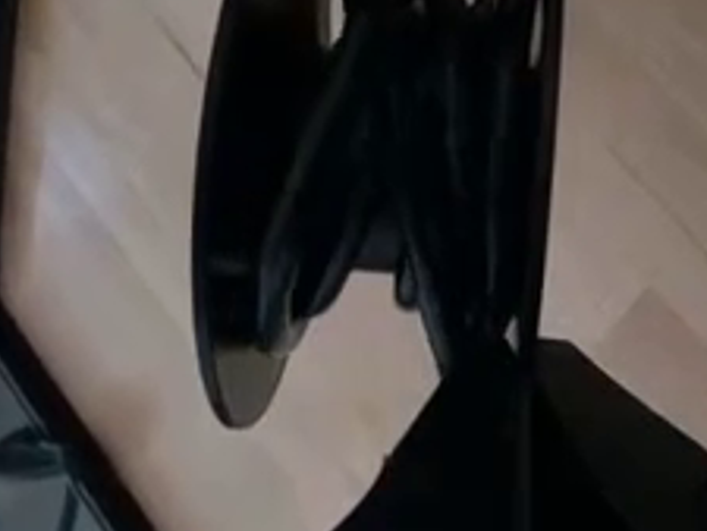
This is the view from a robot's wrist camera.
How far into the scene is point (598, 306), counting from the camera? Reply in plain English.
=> Roughly 270 millimeters from the viewpoint.
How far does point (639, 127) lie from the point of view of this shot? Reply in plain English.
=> Somewhere near 237 millimeters.
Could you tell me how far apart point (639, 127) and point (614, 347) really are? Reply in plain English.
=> About 65 millimeters apart.
